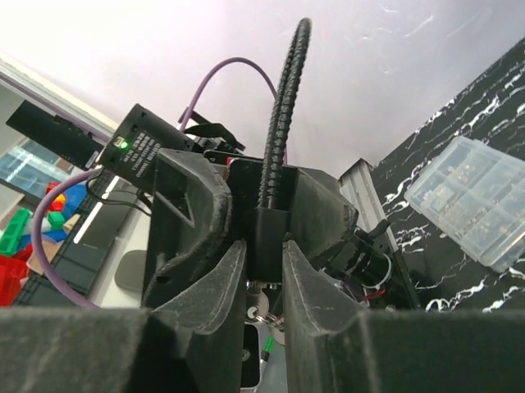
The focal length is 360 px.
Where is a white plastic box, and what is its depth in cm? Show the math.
Pixel: (495, 200)
Edges: (454, 240), (522, 161)
Span in the image = √((522 − 454)² + (240 − 161)²) = 104 px
Real span ≈ 13.3 cm
Depth = focal length × real span ÷ span in the image = 360 × 13.3 ÷ 104 = 46.0 cm
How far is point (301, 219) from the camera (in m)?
0.18
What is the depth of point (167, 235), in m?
0.19
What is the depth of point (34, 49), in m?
0.69
